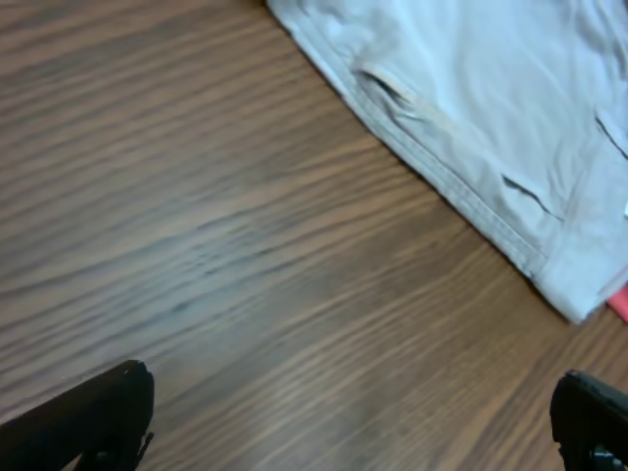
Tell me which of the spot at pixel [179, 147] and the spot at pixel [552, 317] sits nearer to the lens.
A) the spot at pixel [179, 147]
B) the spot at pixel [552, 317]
A
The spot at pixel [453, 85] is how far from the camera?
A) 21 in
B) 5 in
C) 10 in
C
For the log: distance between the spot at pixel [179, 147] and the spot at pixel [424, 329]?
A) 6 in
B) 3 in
A
